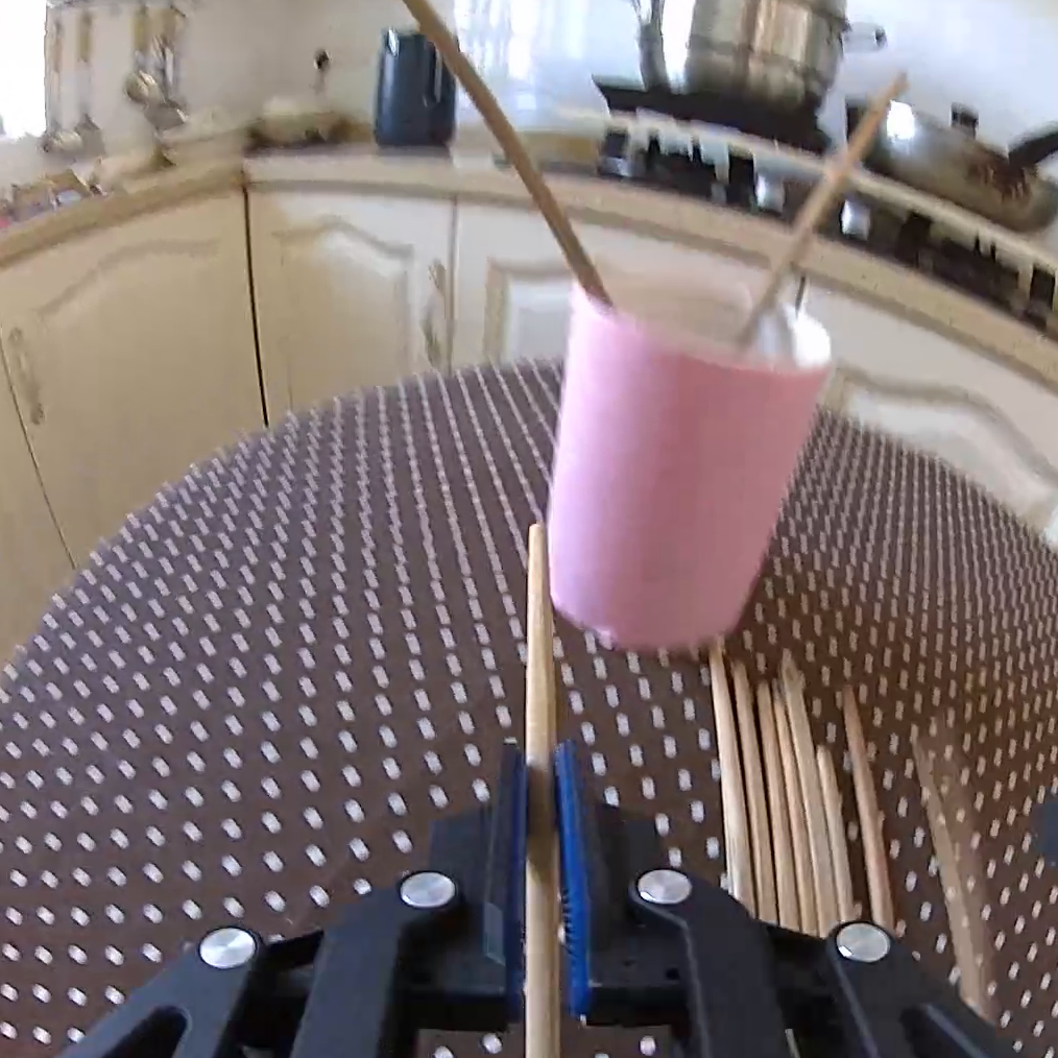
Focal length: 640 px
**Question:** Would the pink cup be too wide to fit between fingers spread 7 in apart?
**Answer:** No

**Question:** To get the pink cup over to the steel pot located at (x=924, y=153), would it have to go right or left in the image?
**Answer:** right

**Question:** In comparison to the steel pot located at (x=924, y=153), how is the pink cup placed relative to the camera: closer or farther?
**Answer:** closer

